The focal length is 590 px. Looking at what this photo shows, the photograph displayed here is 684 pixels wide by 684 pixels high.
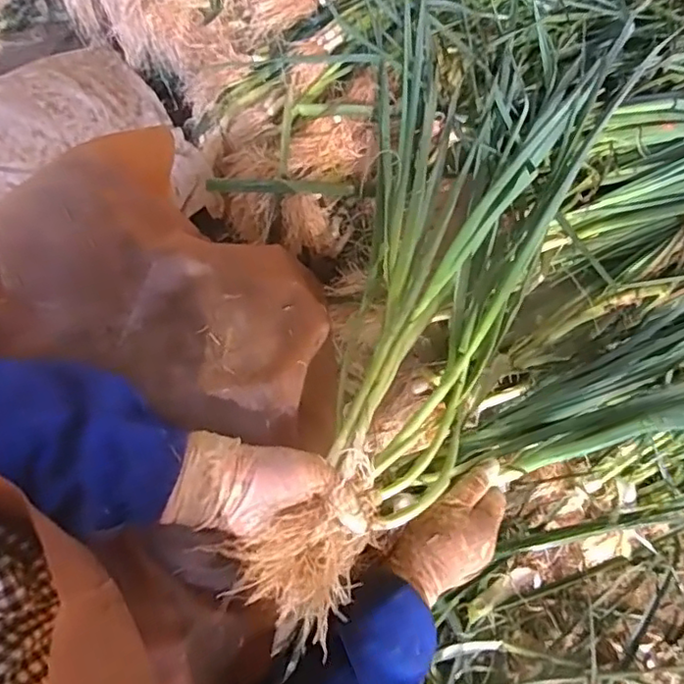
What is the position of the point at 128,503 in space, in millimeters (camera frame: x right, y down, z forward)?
(-140, 106, 417)

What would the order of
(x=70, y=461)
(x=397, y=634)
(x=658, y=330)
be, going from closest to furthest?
(x=70, y=461) < (x=397, y=634) < (x=658, y=330)

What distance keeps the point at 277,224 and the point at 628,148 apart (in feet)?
1.51

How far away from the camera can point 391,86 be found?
2.316ft

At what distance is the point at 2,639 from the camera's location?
0.948 feet

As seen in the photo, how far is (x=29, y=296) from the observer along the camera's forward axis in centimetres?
48.7

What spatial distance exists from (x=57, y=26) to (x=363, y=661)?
118.7cm

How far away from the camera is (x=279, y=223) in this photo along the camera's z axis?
74.8 cm

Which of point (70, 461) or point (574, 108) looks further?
point (574, 108)

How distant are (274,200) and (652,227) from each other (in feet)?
1.54

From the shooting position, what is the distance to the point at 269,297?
51.5cm

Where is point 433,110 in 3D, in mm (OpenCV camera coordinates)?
(108, -274, 674)

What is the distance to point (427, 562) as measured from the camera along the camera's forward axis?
47.8 cm

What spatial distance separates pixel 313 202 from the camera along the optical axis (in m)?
0.71

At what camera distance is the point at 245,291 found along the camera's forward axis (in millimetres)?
508

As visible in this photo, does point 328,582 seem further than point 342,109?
No

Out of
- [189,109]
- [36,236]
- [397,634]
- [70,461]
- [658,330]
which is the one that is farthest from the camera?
[189,109]

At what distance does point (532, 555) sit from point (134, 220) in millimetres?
628

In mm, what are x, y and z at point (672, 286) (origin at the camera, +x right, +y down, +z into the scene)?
(400, -68, 674)

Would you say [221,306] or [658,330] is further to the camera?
[658,330]

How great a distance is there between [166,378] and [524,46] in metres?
0.61

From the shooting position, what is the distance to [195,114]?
2.880 feet

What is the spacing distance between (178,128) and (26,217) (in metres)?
0.44
